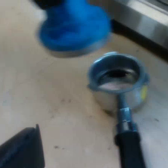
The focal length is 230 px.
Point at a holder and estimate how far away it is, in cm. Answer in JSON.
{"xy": [118, 82], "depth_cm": 25.5}
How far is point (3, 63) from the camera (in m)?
0.294
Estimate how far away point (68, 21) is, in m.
0.139
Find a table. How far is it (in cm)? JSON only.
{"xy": [49, 106], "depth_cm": 25.2}
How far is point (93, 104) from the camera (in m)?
0.254
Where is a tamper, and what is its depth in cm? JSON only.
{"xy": [74, 26], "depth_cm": 14.0}
